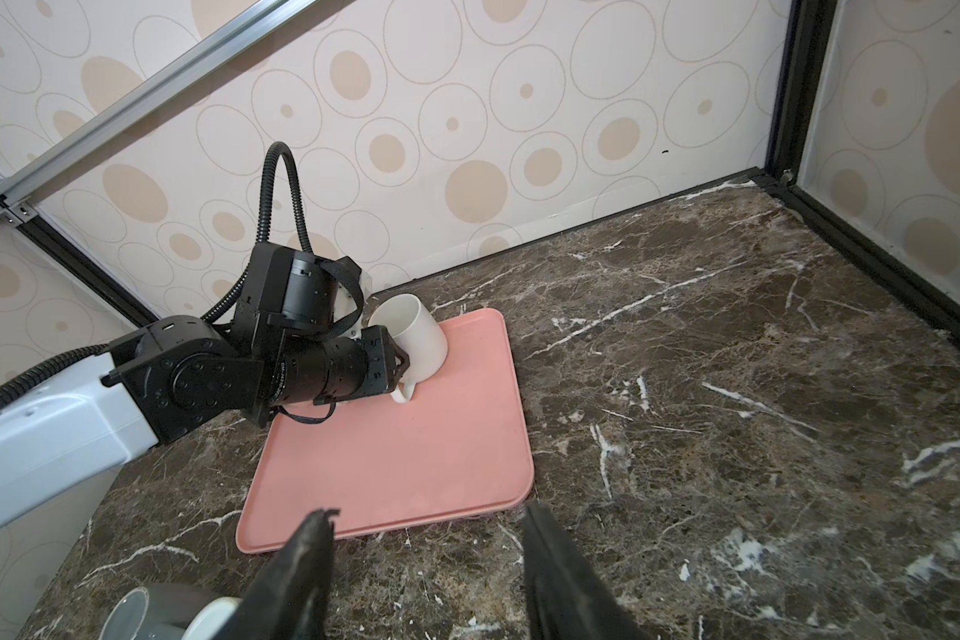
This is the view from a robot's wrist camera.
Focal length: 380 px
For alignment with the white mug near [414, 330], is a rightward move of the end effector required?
nope
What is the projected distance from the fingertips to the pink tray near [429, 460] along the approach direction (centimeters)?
25.6 centimeters
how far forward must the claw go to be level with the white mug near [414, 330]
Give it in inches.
14.2 inches
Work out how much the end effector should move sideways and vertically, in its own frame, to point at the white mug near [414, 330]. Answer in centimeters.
left by 1.2 centimeters; down by 15.1 centimeters
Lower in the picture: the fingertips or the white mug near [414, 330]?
the fingertips
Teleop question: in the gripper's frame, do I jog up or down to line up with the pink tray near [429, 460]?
down
